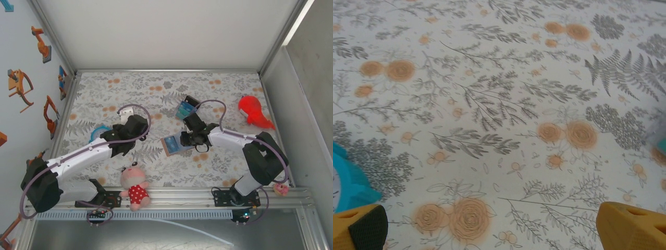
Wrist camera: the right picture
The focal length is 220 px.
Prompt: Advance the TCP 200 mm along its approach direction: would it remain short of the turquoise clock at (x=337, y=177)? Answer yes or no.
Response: No.

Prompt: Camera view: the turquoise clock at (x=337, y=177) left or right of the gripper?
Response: Left.

